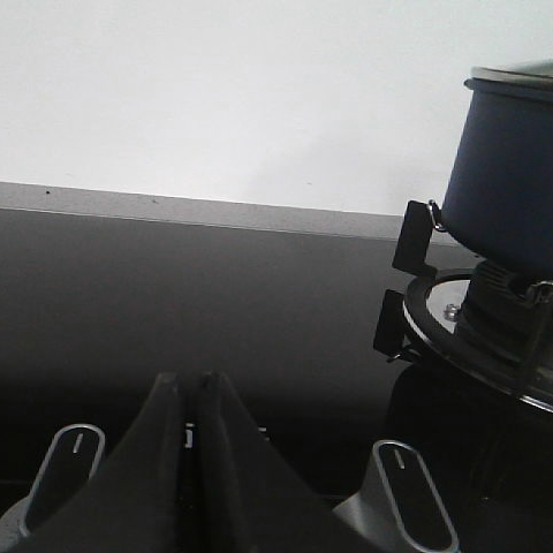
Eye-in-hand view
the pot at pixel 506,161 above/below tool axis (wrist cam): 17 millimetres up
the pot at pixel 506,161 side relative to gripper (left/right): right
the pot at pixel 506,161 forward separation from the jaw tips along the gripper's pointing direction: 174 millimetres
